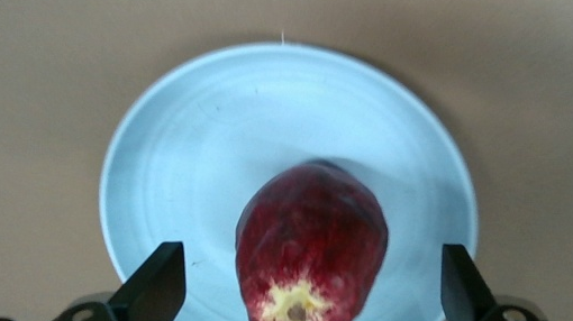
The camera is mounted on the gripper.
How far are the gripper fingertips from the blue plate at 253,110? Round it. 0.10 metres in a straight line.
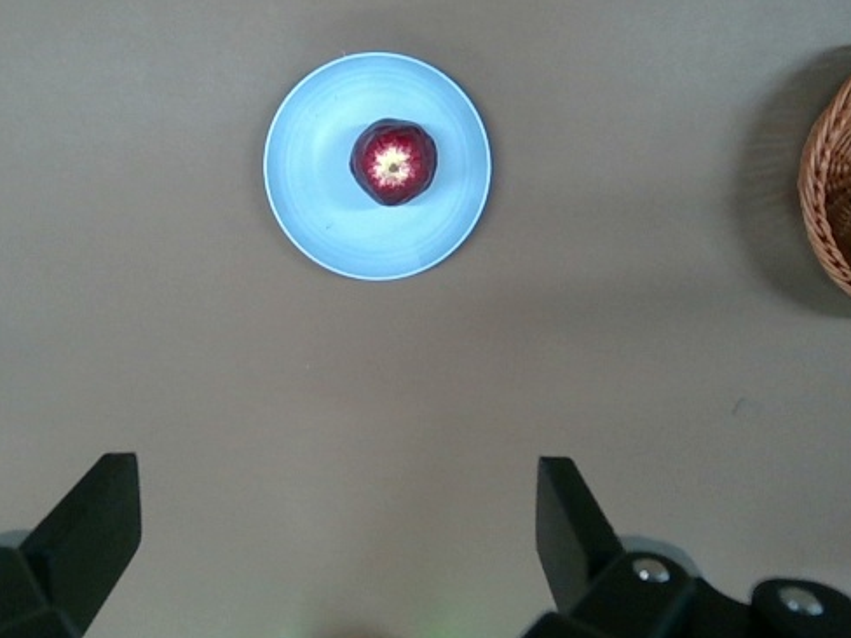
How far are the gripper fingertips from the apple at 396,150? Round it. 0.39 metres in a straight line.
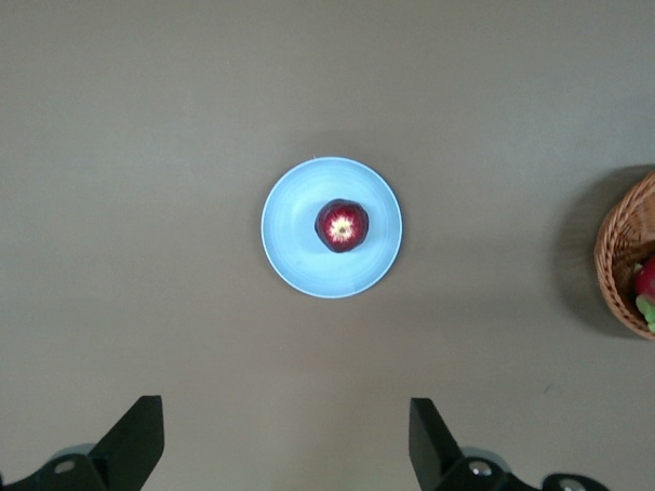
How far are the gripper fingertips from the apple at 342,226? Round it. 0.39 metres in a straight line.
